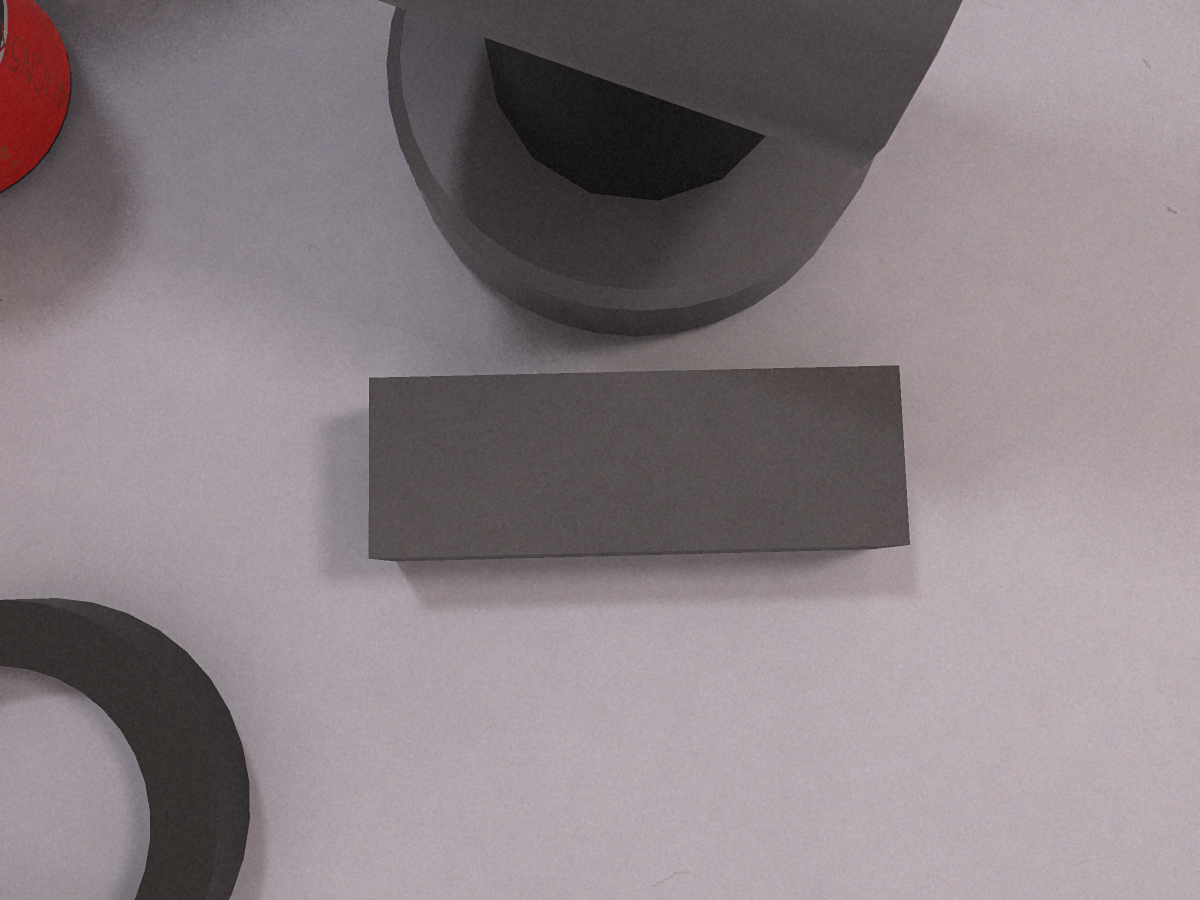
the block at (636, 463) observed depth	25 centimeters
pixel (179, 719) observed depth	25 centimeters
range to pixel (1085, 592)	28 centimeters
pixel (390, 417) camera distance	25 centimeters
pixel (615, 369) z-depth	29 centimeters
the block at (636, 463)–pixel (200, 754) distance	12 centimeters
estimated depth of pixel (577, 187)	26 centimeters
